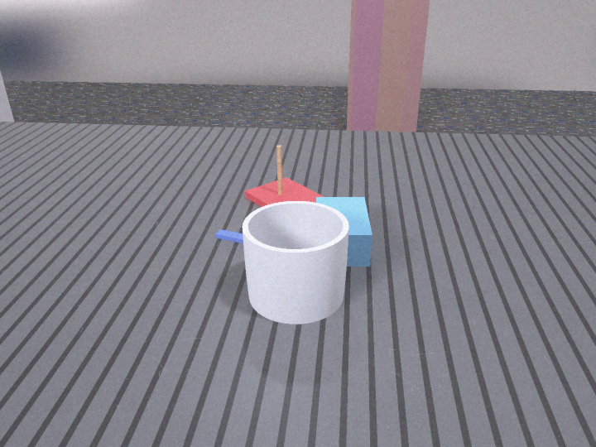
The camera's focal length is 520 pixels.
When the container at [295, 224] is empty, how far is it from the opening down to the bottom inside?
roughly 0.067 m
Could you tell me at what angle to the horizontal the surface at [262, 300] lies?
roughly 87°
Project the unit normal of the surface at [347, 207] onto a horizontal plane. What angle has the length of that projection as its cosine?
roughly 90°
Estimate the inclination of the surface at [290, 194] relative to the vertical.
roughly 90°
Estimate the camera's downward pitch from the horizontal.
roughly 29°
